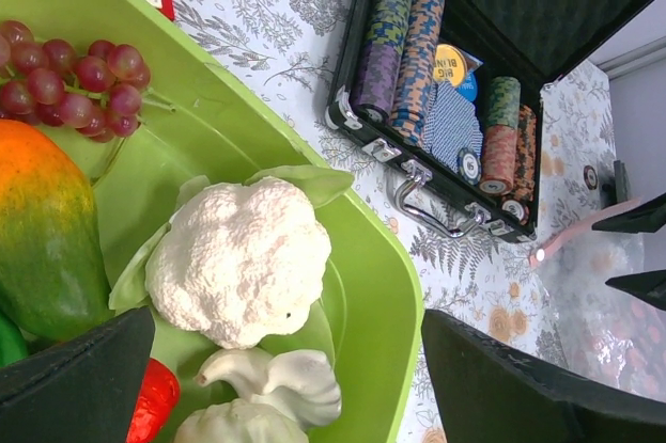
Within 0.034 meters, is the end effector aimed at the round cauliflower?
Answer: No.
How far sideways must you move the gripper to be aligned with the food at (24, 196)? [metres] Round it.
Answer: left: 0.13
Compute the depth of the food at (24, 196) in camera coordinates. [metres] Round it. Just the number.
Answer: 0.22
